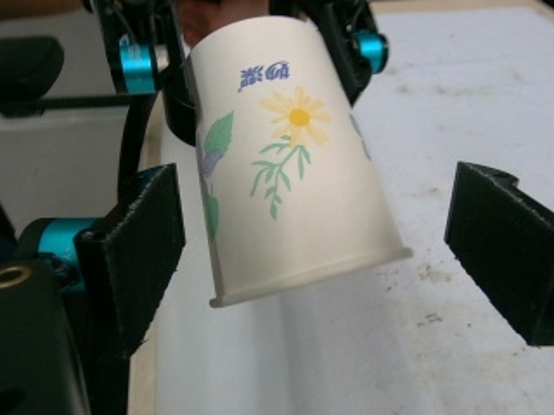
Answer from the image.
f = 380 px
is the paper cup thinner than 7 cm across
yep

